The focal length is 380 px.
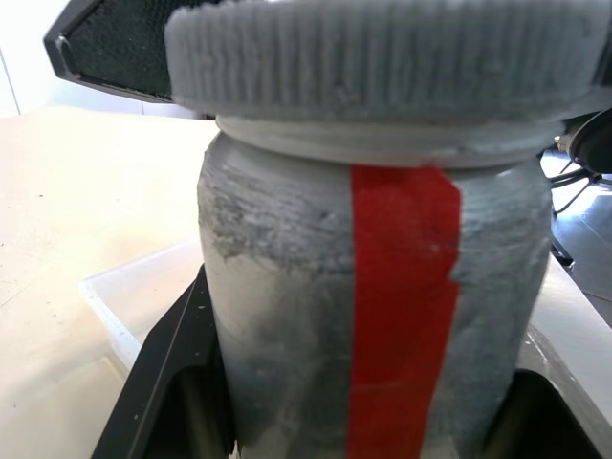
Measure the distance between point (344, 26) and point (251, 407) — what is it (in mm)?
57

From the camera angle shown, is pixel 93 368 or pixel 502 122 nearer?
pixel 502 122

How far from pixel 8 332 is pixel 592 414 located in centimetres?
25.8

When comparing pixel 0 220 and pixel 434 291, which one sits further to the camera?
pixel 0 220

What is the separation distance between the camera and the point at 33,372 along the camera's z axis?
0.607ft

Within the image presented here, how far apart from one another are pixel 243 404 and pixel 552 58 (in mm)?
66

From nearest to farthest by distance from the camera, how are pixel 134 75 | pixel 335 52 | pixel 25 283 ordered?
pixel 335 52 < pixel 134 75 < pixel 25 283

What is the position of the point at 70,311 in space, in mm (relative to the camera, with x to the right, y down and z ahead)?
(-140, 48, 222)

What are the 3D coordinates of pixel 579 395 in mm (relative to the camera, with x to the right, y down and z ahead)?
(44, 26, 59)

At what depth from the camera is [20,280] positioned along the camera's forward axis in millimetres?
244

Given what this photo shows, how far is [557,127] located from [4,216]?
15.32 inches

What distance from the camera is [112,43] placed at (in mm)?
62

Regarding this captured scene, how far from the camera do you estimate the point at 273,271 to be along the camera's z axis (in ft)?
0.187

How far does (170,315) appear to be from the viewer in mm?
68

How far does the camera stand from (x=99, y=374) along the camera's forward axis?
186 mm

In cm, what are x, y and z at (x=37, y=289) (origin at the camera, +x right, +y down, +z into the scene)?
(-17.1, 3.8, 23.7)

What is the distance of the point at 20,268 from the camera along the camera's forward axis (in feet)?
0.839

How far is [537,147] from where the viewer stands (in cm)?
5.4

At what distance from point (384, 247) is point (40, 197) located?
1.284 feet

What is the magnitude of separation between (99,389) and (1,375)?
51mm

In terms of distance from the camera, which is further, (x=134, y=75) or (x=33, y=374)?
(x=33, y=374)

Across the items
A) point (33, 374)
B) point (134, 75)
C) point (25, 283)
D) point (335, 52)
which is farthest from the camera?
point (25, 283)

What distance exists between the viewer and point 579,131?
0.246m
